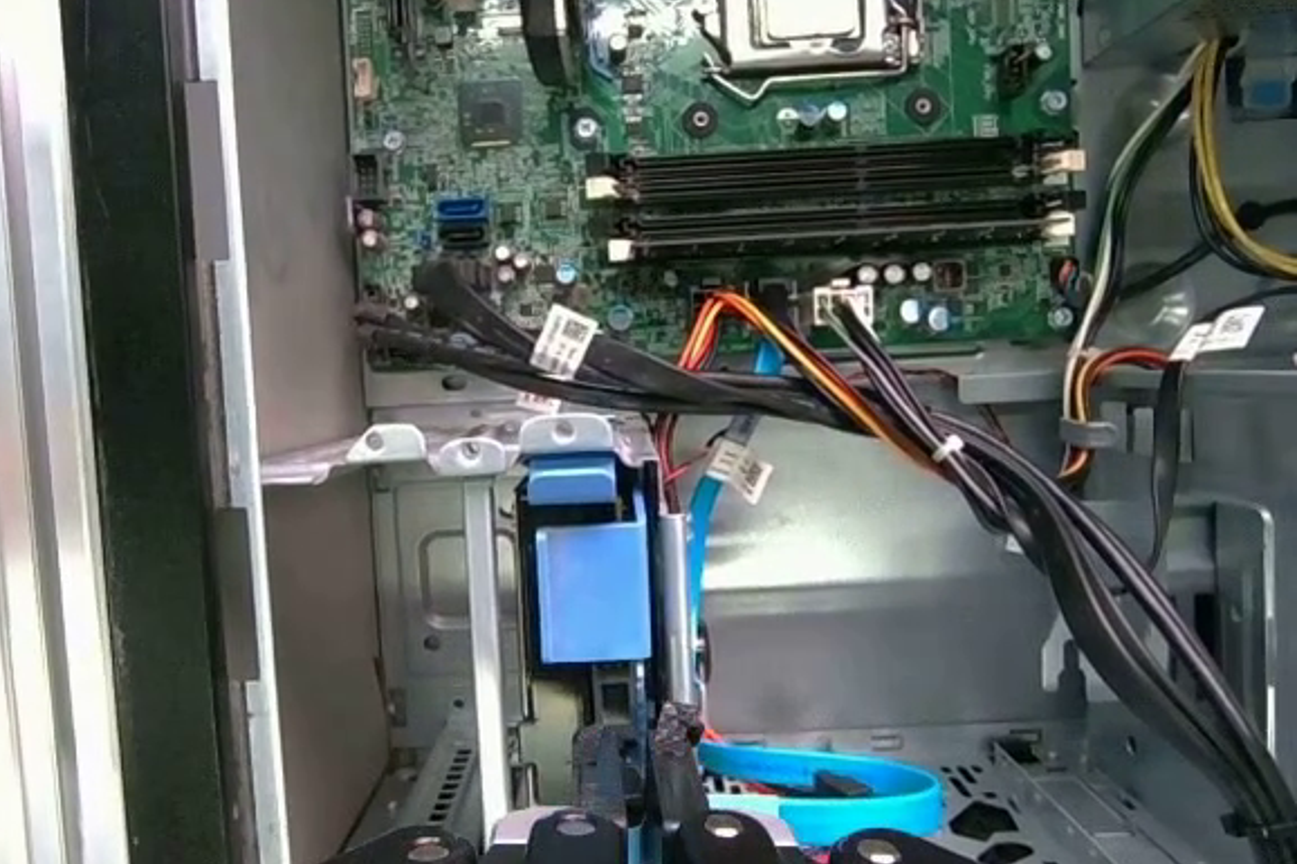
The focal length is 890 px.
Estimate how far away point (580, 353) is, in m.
0.237
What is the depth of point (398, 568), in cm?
32.7
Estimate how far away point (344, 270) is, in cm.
29.2
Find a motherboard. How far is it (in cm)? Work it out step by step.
Position in the image: (647, 90)
Edge pixels: (351, 111), (1071, 111)
Size in pixels = 1071 - 351 = 720 px
Physical size ≈ 24.4 cm
Distance = focal length * physical size / size in pixels = 890 * 24.4 / 720 = 30.2 cm
